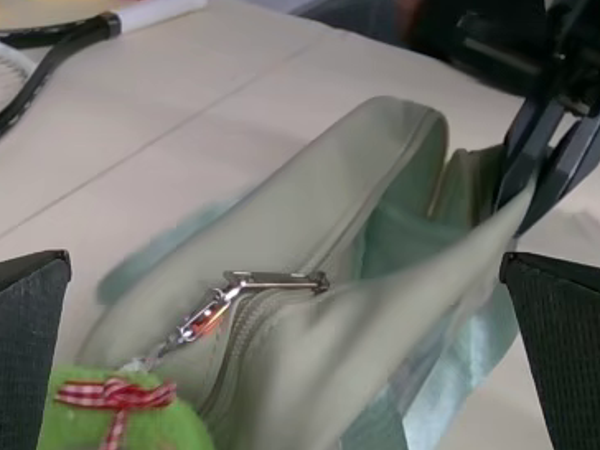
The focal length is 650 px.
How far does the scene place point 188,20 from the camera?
0.775 metres

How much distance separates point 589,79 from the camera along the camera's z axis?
0.269 metres

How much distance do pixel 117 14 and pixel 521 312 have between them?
0.690 metres

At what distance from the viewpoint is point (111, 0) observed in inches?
31.39

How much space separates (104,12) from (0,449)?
699 millimetres

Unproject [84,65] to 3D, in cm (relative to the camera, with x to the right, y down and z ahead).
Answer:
(-21.3, -15.9, 62.6)

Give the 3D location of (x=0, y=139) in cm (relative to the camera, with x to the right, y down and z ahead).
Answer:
(-23.8, -6.8, 49.4)

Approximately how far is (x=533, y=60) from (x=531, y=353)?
216mm

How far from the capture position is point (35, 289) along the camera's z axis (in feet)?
0.278

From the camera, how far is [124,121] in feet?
1.804

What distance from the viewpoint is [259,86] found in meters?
0.655

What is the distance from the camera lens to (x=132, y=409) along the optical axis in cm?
15.9

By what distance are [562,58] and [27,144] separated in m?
0.390

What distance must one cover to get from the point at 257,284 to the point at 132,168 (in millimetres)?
323

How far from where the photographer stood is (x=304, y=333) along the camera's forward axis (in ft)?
0.577

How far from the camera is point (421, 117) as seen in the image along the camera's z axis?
28.2cm

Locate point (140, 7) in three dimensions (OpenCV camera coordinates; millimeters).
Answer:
(-183, -251, 732)
